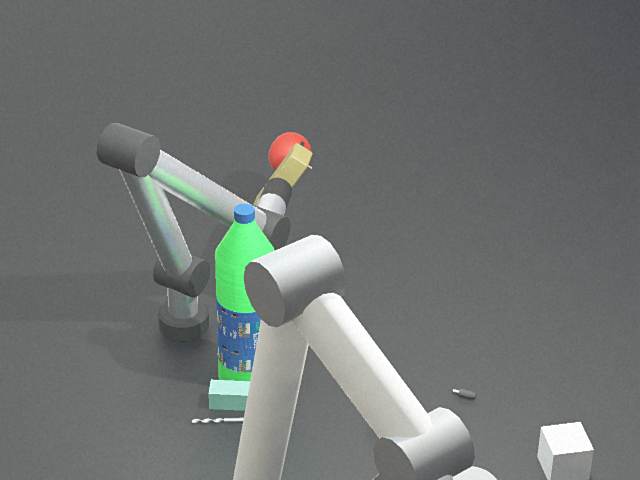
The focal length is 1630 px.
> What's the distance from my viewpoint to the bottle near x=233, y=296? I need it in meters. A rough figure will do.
About 2.4 m.
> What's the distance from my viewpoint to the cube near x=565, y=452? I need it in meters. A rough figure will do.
About 2.3 m.
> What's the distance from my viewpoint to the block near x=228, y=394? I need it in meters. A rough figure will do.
About 2.5 m.
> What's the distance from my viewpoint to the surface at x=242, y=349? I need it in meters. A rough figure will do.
About 2.5 m.
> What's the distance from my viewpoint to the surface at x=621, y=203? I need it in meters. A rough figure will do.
About 2.9 m.
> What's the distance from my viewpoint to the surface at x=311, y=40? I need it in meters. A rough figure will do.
About 3.4 m.
